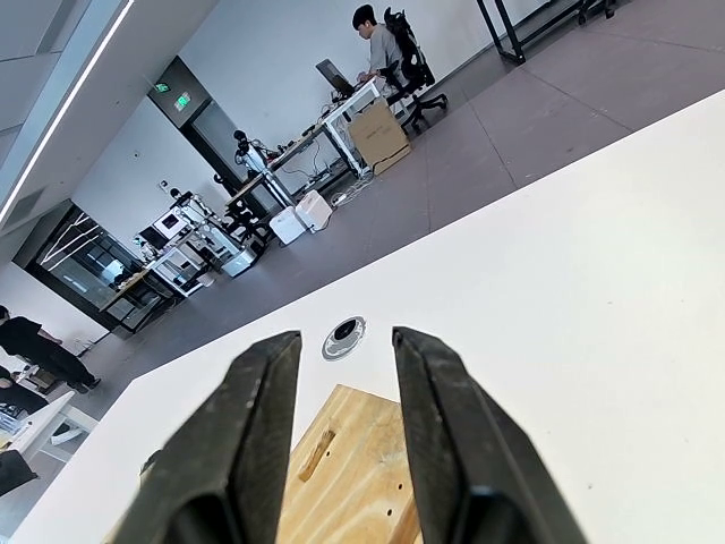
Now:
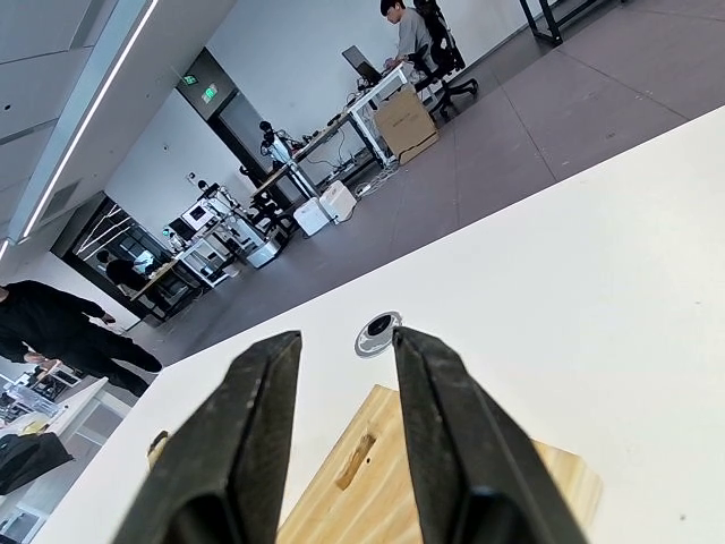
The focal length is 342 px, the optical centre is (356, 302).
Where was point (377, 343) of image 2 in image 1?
[343, 347]
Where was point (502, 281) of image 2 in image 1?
[454, 286]
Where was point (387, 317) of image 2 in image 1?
[352, 322]
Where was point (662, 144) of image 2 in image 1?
[591, 163]
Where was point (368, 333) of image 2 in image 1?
[335, 338]
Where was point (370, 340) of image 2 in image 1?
[336, 344]
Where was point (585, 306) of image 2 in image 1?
[520, 307]
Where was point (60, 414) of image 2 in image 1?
[23, 431]
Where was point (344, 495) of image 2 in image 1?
[306, 487]
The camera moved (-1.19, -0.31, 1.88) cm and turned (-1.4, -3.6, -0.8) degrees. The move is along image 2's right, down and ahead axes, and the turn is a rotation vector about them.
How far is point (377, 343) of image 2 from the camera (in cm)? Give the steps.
Match in image 1: (343, 347)
Lens distortion: small
Corrected for the turn = (343, 347) rotated by (1.4, 3.6, 0.8) degrees = (364, 338)
Parallax in x = 364 − 377 = -13 px
Pixels from centre = 364 − 356 = 8 px
Depth = (focal length × move right − pixels from centre × move ahead) / parallax = (342 × (-1.19) − 8 × 1.88) / (-13) = (-406.98 − 15.04) / (-13) = -422.02 / (-13) = 32.5 cm
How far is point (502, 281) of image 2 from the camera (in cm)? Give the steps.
Match in image 1: (454, 286)
Lens distortion: small
Corrected for the turn = (454, 286) rotated by (1.4, 3.6, 0.8) degrees = (478, 279)
Parallax in x = 478 − 502 = -24 px
Pixels from centre = 478 − 356 = 122 px
Depth = (focal length × move right − pixels from centre × move ahead) / parallax = (342 × (-1.19) − 122 × 1.88) / (-24) = (-406.98 − 229.36) / (-24) = -636.34 / (-24) = 26.5 cm
